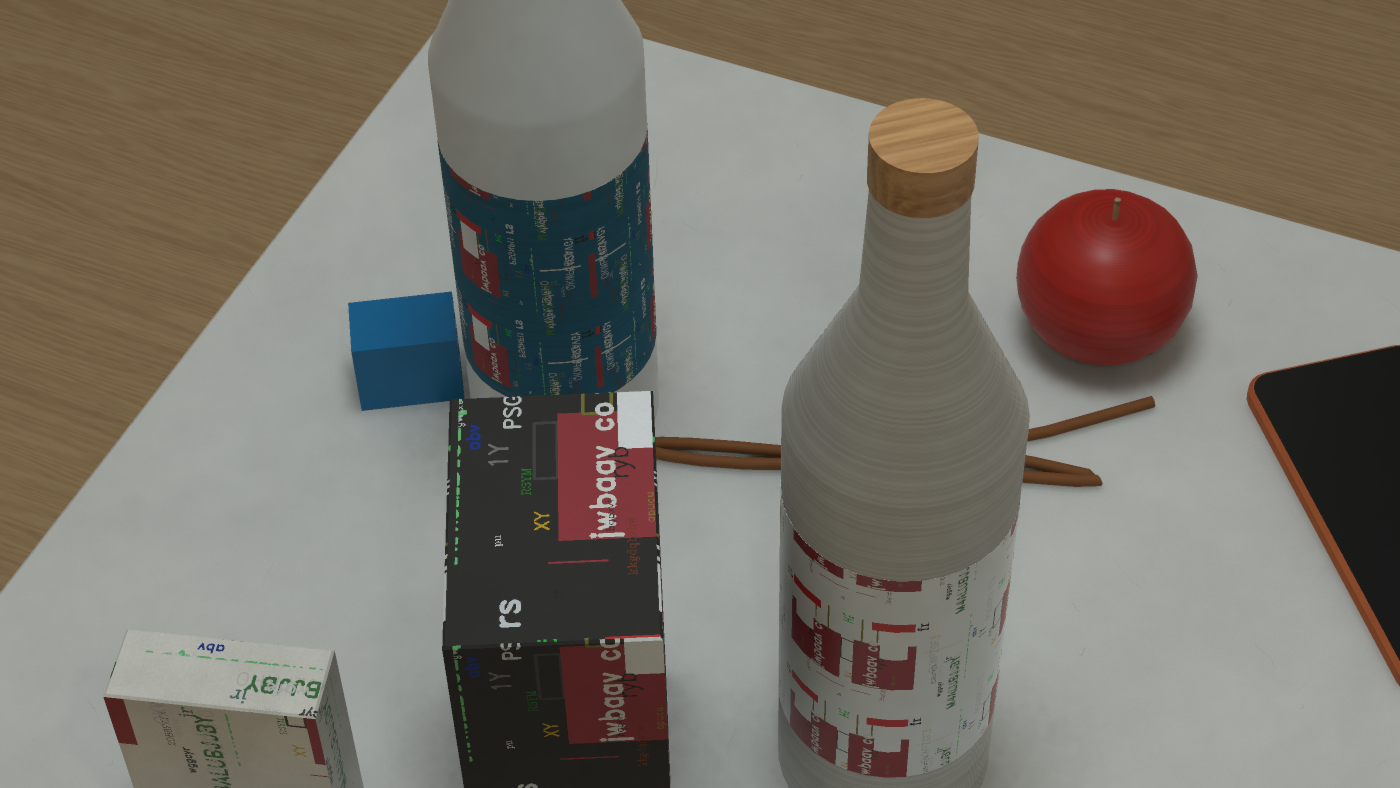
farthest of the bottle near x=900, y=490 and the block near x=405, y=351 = the block
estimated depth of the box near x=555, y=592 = 775 mm
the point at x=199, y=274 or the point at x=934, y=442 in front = the point at x=934, y=442
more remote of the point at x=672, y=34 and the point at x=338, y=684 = the point at x=672, y=34
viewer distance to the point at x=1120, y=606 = 964 mm
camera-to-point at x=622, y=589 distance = 776 mm
